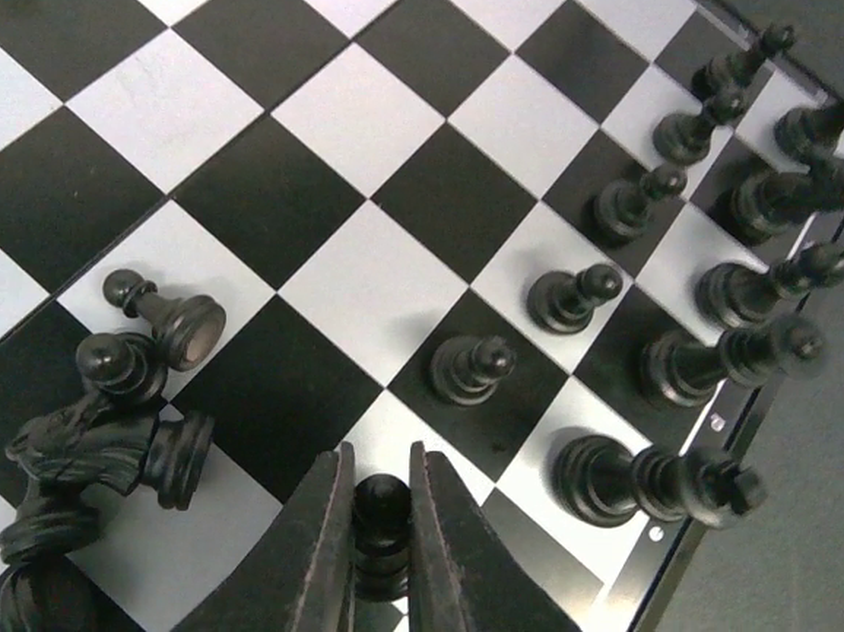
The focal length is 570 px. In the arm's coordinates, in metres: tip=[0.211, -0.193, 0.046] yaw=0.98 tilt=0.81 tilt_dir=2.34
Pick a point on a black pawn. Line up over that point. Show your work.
Black pawn: pixel (189, 326)
Going straight down, the gripper lands at: (384, 483)
Error right in the picture ≈ -0.035 m
Error up in the picture ≈ 0.027 m
Picture right, in the arm's axes = (cos(yaw), sin(yaw)) = (cos(0.98), sin(0.98)) = (0.557, 0.830)
Picture up, in the arm's axes = (-sin(yaw), cos(yaw)) = (-0.830, 0.557)
Move = error right × picture right + error up × picture up = -0.035 × (0.557, 0.830) + 0.027 × (-0.830, 0.557) = (-0.042, -0.014) m
Target = tip + move = (0.211, -0.193) + (-0.042, -0.014) = (0.169, -0.207) m
Distance to move = √((-0.042)² + (-0.014)²) = 0.044 m
Lined up already (within 0.02 m)? 0.044 ≥ 0.02, so no
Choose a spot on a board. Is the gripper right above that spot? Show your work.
Board: pixel (346, 135)
Going straight down, the gripper lands at: (384, 483)
Error right in the picture ≈ -0.006 m
Error up in the picture ≈ 0.080 m
Picture right, in the arm's axes = (cos(yaw), sin(yaw)) = (cos(0.98), sin(0.98)) = (0.557, 0.830)
Picture up, in the arm's axes = (-sin(yaw), cos(yaw)) = (-0.830, 0.557)
Move = error right × picture right + error up × picture up = -0.006 × (0.557, 0.830) + 0.080 × (-0.830, 0.557) = (-0.070, 0.040) m
Target = tip + move = (0.211, -0.193) + (-0.070, 0.040) = (0.141, -0.153) m
Distance to move = √((-0.070)² + 0.040²) = 0.081 m
Lined up (within 0.02 m)? 0.081 ≥ 0.02, so no
